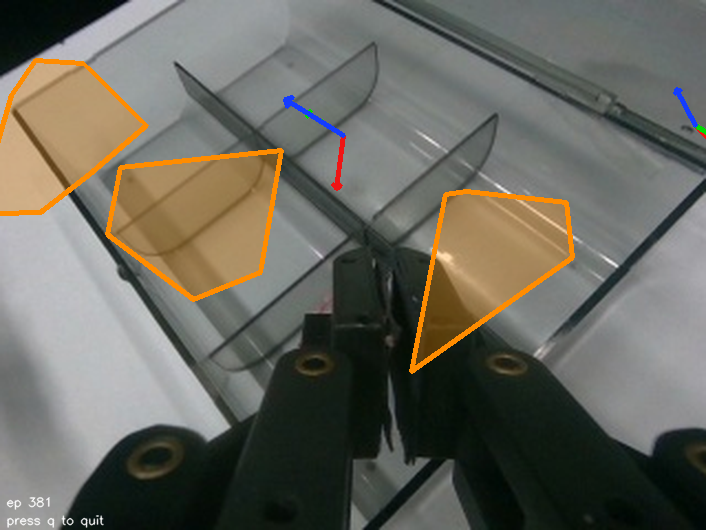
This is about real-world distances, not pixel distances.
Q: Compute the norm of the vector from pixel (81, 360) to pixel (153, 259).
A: 4.4 cm
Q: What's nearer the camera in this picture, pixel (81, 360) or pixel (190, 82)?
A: pixel (81, 360)
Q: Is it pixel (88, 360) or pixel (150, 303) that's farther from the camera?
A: pixel (88, 360)
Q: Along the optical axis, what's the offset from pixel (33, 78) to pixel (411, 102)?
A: -5.3 cm
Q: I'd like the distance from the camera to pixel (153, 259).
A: 17.9 cm
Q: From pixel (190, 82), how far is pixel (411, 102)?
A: 9.0 cm
